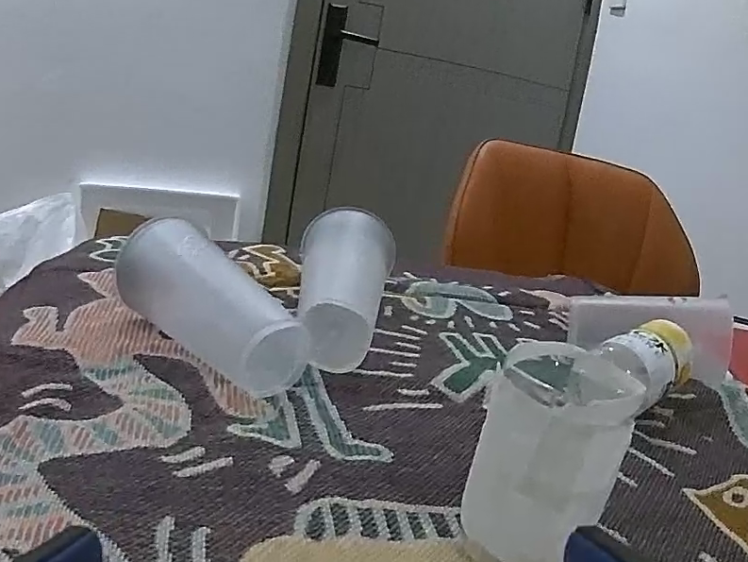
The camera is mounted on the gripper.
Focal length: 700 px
- Which way, left or right, should the view swing so the shot moves off the translucent plastic cup at [346, 244] and onto the frosted cup at [174, 274]?
- left
- Which direction, left or right, is a sideways-moving arm going if it passes over the frosted cup at [174, 274] before the translucent plastic cup at [346, 244]?
- right
